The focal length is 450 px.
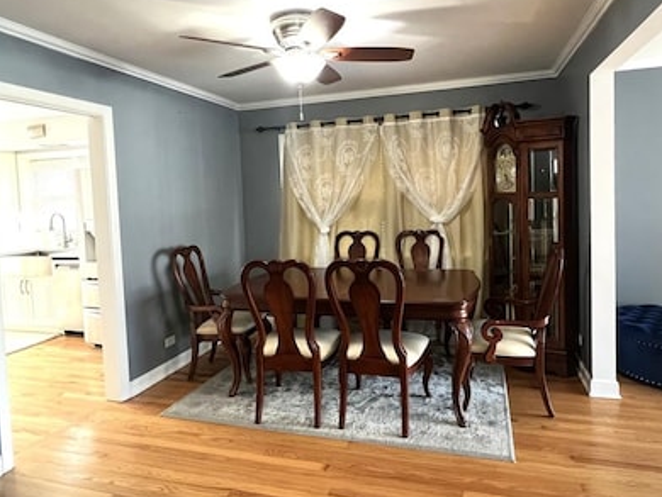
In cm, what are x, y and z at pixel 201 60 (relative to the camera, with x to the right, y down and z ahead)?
(-93, -137, 318)

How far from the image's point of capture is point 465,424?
2.69m

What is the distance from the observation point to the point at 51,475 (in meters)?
2.51

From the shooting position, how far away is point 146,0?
2221 mm

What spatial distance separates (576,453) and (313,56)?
2581 millimetres

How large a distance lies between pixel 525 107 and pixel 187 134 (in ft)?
9.77

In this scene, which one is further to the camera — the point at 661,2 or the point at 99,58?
the point at 99,58

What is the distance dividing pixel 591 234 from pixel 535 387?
1.16 meters

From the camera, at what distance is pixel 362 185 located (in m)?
4.31

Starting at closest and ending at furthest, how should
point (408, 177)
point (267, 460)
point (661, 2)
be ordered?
point (661, 2) → point (267, 460) → point (408, 177)

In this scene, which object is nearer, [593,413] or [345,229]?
[593,413]

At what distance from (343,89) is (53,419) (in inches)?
134

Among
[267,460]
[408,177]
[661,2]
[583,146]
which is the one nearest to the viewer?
[661,2]

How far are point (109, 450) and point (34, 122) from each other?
12.3ft

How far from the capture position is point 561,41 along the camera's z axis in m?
2.93

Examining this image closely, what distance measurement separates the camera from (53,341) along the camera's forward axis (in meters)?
4.85

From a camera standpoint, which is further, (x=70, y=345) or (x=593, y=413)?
(x=70, y=345)

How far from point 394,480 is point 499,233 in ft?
7.42

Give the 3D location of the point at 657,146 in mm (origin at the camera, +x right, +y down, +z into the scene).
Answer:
(2742, -864, 3563)

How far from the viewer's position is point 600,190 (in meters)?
2.80

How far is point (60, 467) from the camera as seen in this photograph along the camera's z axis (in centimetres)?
257

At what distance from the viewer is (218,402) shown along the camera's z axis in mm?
3199

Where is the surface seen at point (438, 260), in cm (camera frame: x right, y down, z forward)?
(100, 9, 407)
